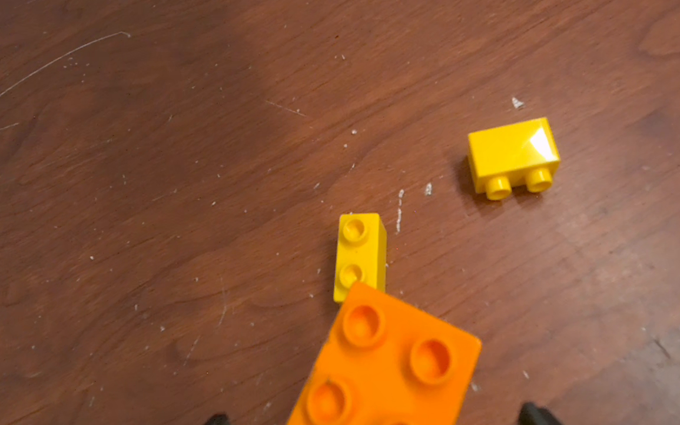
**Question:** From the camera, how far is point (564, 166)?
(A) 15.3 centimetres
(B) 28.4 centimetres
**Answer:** A

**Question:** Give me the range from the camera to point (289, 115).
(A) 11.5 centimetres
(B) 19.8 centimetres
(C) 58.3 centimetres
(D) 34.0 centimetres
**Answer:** B

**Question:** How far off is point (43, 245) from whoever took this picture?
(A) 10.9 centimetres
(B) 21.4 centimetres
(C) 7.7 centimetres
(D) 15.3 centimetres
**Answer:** B

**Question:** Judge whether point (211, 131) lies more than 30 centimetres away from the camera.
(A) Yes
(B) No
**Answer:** B

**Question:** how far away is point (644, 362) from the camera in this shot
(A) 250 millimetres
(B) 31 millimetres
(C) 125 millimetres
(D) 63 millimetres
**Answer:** C

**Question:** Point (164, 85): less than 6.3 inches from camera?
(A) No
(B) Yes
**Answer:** A

